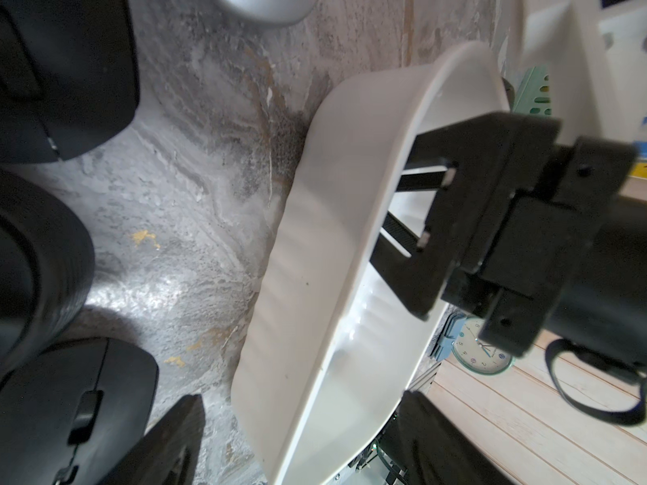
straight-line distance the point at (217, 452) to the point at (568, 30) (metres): 0.280
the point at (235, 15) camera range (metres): 0.095
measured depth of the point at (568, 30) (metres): 0.100
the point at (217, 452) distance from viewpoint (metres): 0.190
